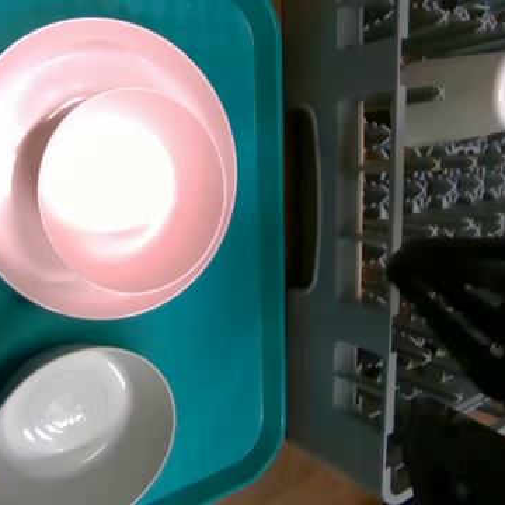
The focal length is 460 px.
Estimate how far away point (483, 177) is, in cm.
51.2
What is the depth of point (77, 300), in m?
0.29
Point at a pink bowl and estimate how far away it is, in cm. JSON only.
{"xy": [132, 195], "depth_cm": 31.1}
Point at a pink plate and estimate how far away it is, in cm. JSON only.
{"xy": [84, 56], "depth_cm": 28.0}
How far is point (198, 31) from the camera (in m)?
0.33
